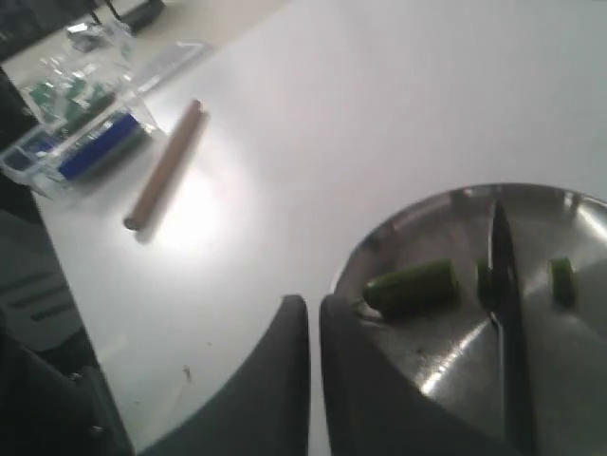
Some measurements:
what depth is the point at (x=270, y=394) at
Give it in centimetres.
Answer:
7.2 centimetres
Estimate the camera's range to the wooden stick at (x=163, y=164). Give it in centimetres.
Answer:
73.2 centimetres
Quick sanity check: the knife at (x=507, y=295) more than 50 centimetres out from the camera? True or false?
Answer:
false
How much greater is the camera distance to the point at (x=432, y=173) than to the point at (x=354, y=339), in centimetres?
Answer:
43.7 centimetres
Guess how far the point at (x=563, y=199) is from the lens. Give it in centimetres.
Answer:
40.8 centimetres
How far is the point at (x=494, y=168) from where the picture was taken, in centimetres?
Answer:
50.0 centimetres
